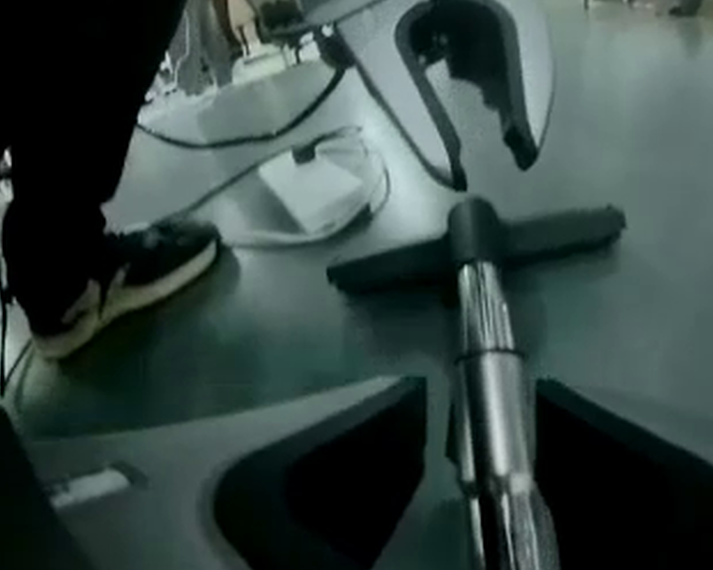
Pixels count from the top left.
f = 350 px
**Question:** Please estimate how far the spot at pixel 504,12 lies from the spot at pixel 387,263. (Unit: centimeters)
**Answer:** 21.9 centimetres

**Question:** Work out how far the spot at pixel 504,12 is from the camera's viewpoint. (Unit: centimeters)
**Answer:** 12.3 centimetres

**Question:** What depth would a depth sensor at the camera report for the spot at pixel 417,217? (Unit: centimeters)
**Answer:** 39.6 centimetres

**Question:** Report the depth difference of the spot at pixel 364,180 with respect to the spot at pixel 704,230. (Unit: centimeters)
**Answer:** 26.7 centimetres

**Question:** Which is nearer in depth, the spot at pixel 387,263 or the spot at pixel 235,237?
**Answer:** the spot at pixel 387,263

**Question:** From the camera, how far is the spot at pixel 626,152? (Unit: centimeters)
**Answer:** 33.5 centimetres

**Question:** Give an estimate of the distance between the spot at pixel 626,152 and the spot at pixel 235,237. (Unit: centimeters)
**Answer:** 55.1 centimetres

